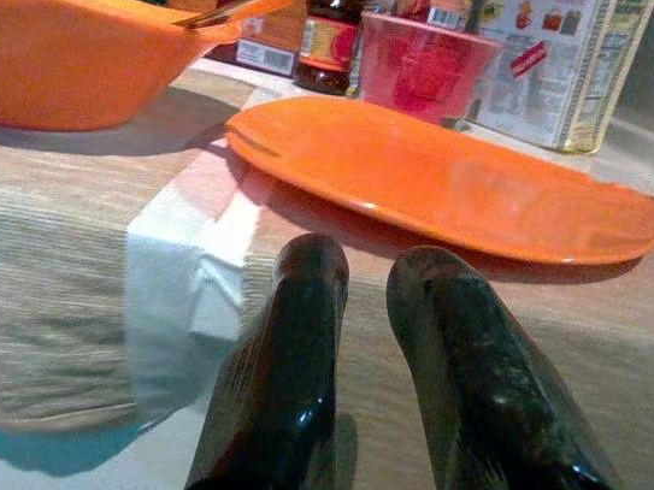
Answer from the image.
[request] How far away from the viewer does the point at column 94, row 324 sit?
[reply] 17.2 centimetres.
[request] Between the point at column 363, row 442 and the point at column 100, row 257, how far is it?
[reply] 12.3 centimetres.
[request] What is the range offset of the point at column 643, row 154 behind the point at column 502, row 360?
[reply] 43.3 centimetres.
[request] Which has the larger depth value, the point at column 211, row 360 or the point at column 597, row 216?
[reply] The point at column 597, row 216.
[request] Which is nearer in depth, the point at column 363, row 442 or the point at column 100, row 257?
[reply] The point at column 100, row 257.
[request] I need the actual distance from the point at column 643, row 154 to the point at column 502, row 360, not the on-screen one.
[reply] 54.1 centimetres.
